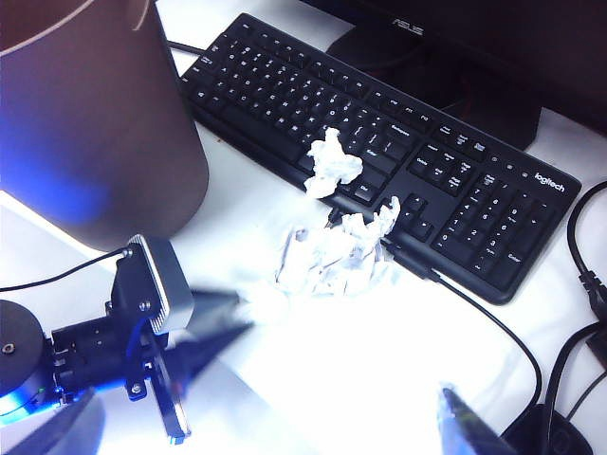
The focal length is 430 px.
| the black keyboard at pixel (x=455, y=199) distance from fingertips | 371 mm |
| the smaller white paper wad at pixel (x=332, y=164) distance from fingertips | 342 mm |
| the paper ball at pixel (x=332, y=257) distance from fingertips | 333 mm |
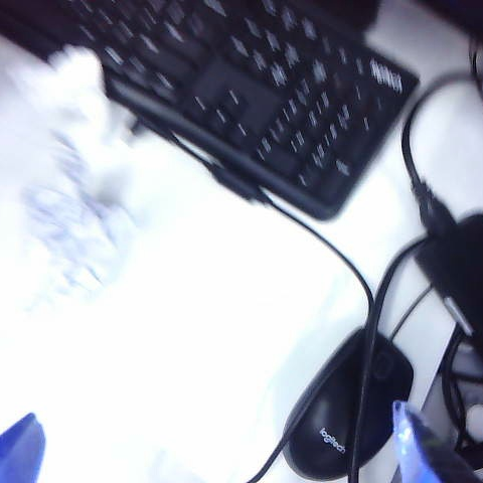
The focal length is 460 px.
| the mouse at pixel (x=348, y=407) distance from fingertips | 225 mm |
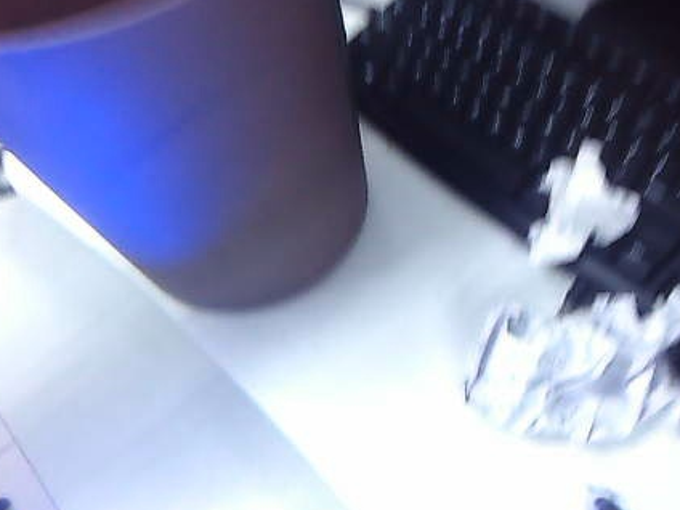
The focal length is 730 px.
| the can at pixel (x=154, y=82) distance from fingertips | 220 mm |
